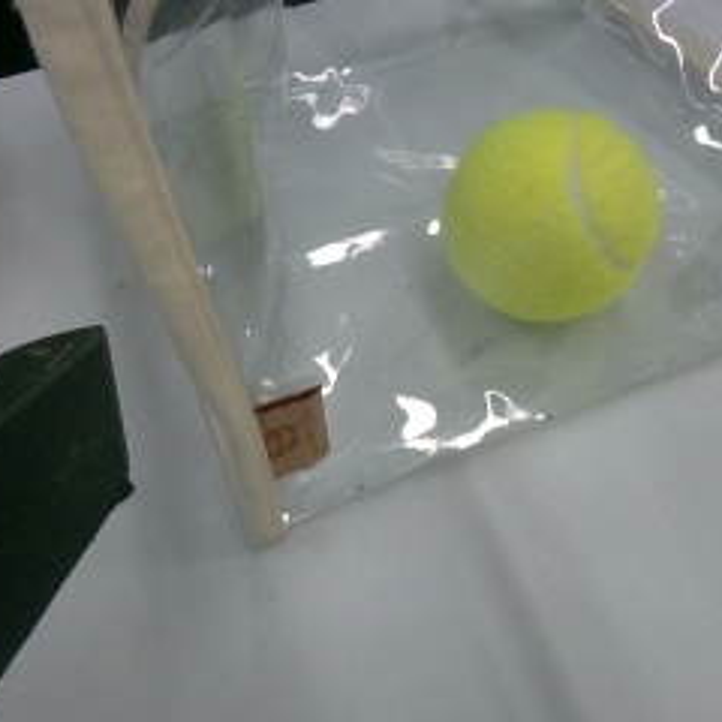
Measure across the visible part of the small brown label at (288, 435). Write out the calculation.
Physical size ≈ 1.5 cm
Edges: (266, 442), (324, 424)
Size in the image = √((324 - 266)² + (442 - 424)²) = 61 px
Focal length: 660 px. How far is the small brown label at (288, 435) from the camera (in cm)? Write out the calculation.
Depth = focal length × physical size / size in the image = 660 × 1.5 / 61 = 16.2 cm
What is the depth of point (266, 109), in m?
0.304
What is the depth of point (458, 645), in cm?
17.9
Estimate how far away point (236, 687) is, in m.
0.174
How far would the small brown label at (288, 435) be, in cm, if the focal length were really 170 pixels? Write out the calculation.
Depth = focal length × physical size / size in the image = 170 × 1.5 / 61 = 4.2 cm
